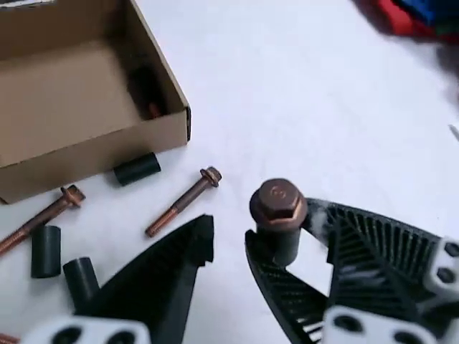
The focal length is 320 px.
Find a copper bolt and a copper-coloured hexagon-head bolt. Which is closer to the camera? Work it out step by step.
Copper bolt: pixel (211, 177), depth ~ 26.2 cm
Copper-coloured hexagon-head bolt: pixel (277, 203), depth ~ 11.4 cm
Comparison: 11.4 < 26.2
Answer: copper-coloured hexagon-head bolt
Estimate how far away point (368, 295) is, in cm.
8.3
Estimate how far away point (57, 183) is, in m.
0.25
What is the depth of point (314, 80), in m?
0.34
